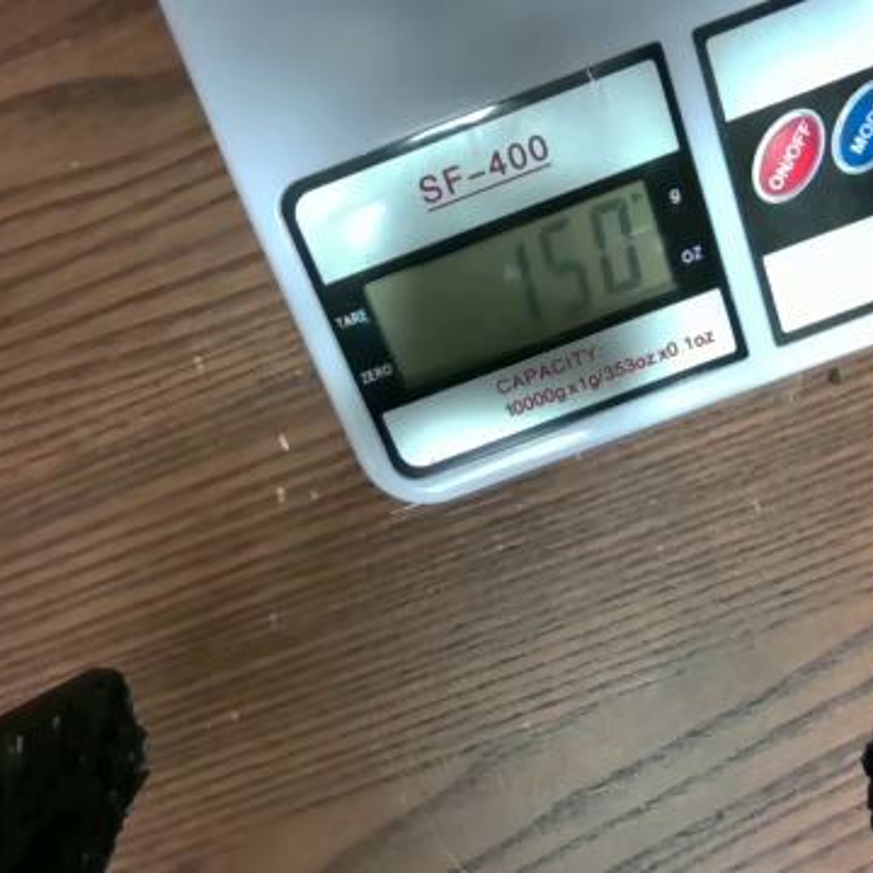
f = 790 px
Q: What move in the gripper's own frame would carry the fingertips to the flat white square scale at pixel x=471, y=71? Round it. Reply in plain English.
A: To get to the flat white square scale: 1 cm left, 7 cm up and 7 cm forward.
